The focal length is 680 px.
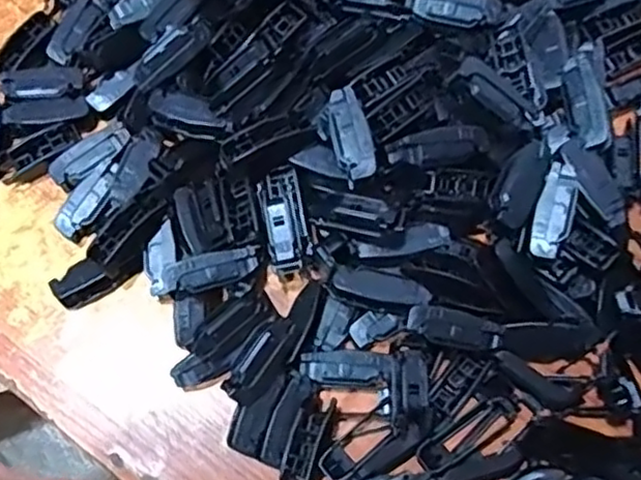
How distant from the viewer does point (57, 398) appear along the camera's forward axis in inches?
13.80

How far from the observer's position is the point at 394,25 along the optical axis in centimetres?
38.6

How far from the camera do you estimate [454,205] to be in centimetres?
36.1

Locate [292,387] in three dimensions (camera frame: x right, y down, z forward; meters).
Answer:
(-0.015, 0.076, 0.346)

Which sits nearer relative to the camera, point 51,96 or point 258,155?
point 258,155

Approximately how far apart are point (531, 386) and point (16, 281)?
11.14 inches

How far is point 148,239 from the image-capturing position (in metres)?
0.361

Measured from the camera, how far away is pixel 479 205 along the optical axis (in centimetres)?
36.2

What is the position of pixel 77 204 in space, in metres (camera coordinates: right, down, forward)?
(-0.134, -0.020, 0.366)

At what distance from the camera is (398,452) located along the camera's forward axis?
33.8 cm

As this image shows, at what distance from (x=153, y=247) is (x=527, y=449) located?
0.219 meters

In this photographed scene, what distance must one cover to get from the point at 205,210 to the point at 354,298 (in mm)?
91

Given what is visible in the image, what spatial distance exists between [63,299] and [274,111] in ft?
0.491

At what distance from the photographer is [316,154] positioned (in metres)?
0.365

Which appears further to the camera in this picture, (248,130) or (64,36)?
(64,36)

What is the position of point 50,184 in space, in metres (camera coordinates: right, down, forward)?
(-0.155, -0.032, 0.381)

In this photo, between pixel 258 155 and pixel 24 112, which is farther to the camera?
pixel 24 112

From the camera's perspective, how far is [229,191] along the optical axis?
361 mm

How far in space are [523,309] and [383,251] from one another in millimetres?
77

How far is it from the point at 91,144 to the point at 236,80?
0.306ft

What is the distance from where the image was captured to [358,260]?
349 millimetres
